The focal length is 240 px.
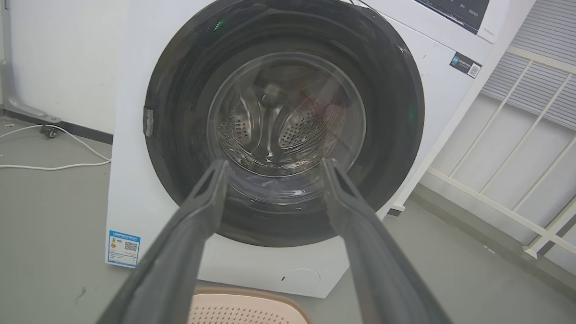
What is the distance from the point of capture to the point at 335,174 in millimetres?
92

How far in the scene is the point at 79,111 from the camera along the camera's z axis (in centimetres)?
92.2

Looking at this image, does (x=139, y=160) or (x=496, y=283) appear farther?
(x=496, y=283)

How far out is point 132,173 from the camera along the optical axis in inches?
17.77

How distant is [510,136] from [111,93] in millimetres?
2358

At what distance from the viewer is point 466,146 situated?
171.8 centimetres

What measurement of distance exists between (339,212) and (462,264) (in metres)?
1.51

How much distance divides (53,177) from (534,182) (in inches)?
103.09

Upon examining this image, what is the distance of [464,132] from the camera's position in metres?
1.70

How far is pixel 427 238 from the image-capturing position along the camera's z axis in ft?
4.31

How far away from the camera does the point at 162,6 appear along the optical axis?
0.33 metres

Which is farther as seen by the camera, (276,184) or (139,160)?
(276,184)

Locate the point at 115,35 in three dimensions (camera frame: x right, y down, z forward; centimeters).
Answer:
(-63.6, -46.8, 80.5)

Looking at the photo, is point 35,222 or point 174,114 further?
point 35,222

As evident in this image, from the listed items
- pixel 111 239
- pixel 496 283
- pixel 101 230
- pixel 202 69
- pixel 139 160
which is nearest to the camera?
pixel 202 69

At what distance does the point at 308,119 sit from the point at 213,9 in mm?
266

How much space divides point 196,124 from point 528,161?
6.981ft

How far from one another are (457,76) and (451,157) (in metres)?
1.62

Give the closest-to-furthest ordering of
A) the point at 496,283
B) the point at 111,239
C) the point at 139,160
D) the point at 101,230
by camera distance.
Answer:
the point at 139,160, the point at 111,239, the point at 101,230, the point at 496,283

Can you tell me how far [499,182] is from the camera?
168.6 centimetres

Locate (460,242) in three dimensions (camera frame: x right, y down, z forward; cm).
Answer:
(101.1, 47.5, 140.9)

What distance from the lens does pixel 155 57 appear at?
1.177 ft

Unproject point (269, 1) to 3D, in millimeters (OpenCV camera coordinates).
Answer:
(-26, -230, 323)
